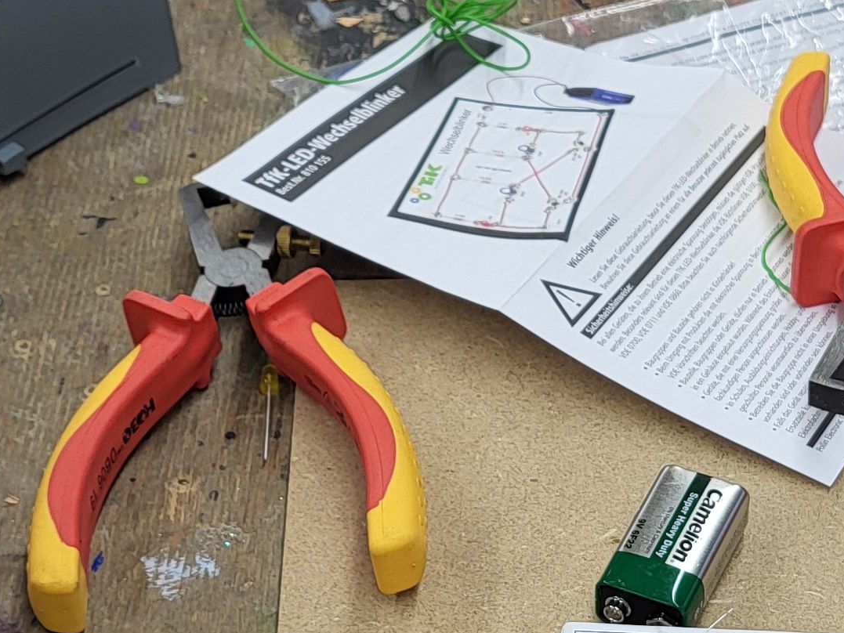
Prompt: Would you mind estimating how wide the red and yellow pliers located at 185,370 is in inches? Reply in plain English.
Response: The physical width of the red and yellow pliers located at 185,370 comes out to 3.8 in.

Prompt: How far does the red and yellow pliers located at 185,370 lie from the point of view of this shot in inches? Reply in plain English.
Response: The range from the camera to the red and yellow pliers located at 185,370 is 26.4 in.

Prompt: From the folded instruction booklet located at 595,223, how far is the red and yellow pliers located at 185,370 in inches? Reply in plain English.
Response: The Euclidean distance from the folded instruction booklet located at 595,223 to the red and yellow pliers located at 185,370 measures 5.0 in.

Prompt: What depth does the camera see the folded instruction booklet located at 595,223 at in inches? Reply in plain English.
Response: The folded instruction booklet located at 595,223 lies at roughly 27.8 in from the camera.

